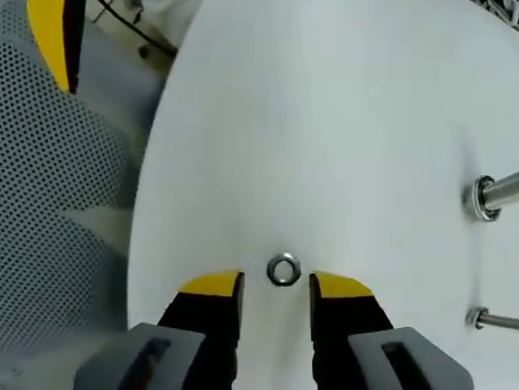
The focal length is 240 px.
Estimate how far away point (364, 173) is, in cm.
15.0
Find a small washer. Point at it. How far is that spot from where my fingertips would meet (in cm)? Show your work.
Where the fingertips would meet: pixel (273, 280), depth ≈ 12.5 cm
Small washer: pixel (285, 269), depth ≈ 13.3 cm
Ahead = object depth - fingertip depth = 13.3 - 12.5 = 0.8 cm
Right of the fingertips ≈ 0.7 cm
Down from the fingertips ≈ -0.4 cm
Total distance = sqrt(ahead^2 + right^2 + down^2) = sqrt(0.8^2 + 0.7^2 + (-0.4)^2) = 1.1 cm
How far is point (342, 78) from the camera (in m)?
0.174
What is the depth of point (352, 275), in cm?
13.0
